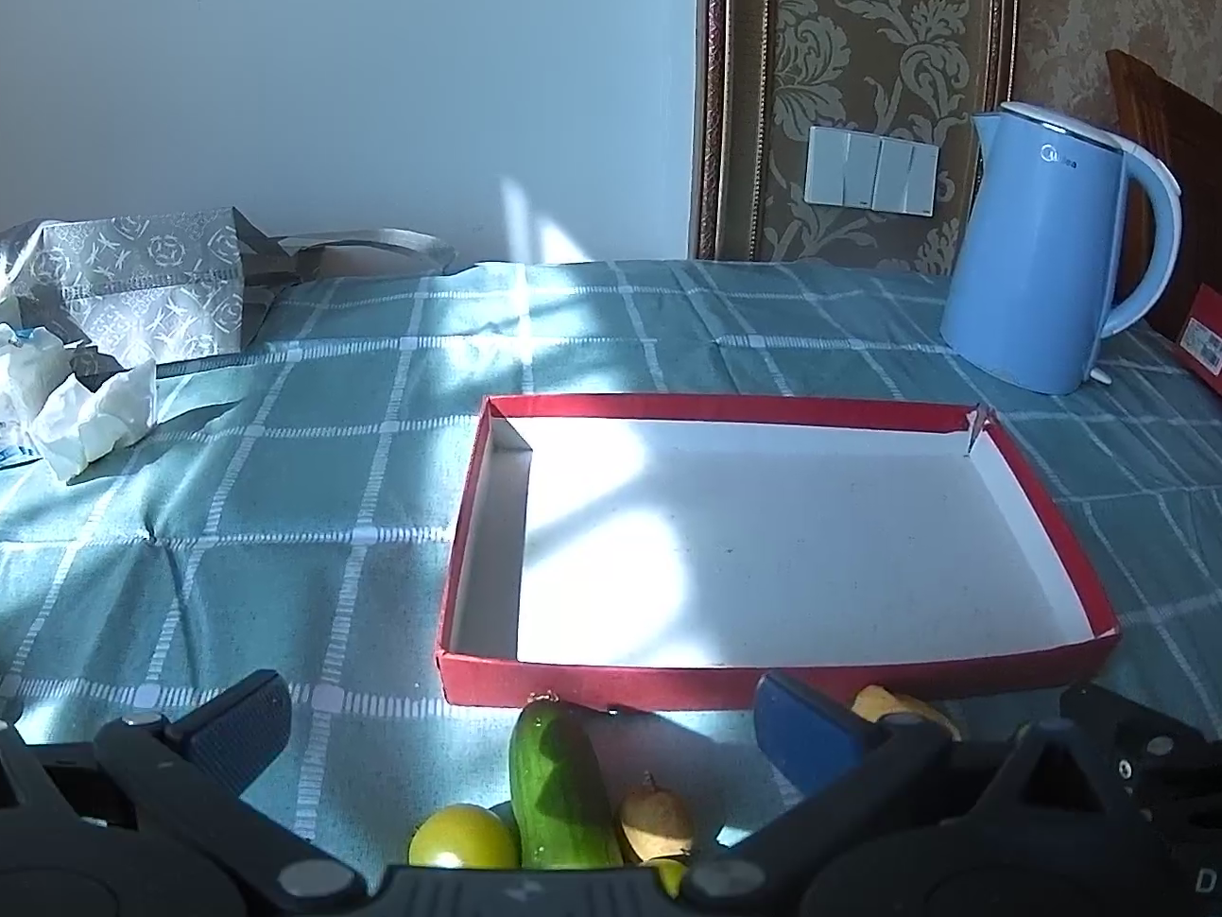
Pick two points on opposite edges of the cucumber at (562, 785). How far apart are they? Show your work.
Actual size ≈ 3.1 cm
Opposite edges: (510, 794), (603, 779)
Size in the image = √((603 − 510)² + (794 − 779)²) = 94 px
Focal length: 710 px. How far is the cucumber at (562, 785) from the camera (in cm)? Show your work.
Depth = focal length × actual size / size in the image = 710 × 3.1 / 94 = 23.4 cm
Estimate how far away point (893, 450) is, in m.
0.391
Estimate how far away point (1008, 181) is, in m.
0.425
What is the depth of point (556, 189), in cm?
75.2
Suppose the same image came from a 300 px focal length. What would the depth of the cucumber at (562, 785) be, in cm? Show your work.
Depth = focal length × actual size / size in the image = 300 × 3.1 / 94 = 9.9 cm
